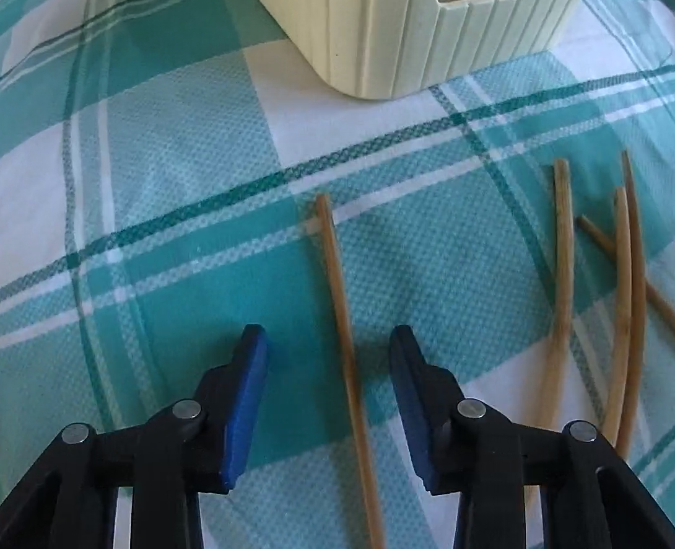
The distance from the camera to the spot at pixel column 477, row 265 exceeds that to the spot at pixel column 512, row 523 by 3 inches.
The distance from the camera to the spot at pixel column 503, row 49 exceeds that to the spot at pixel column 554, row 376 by 1 inch.
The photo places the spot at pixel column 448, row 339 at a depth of 5 inches.
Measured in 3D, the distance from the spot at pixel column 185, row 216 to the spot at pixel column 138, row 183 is 1 inch.
